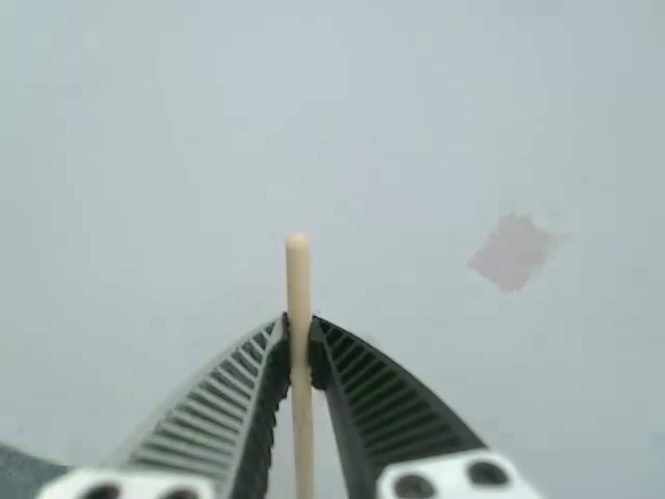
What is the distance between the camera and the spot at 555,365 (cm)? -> 45.2
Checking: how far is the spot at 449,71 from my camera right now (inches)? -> 13.7
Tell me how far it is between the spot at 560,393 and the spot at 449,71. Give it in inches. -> 12.9
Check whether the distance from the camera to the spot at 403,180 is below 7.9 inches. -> no
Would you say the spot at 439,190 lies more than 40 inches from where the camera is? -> no
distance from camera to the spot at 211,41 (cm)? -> 32.5
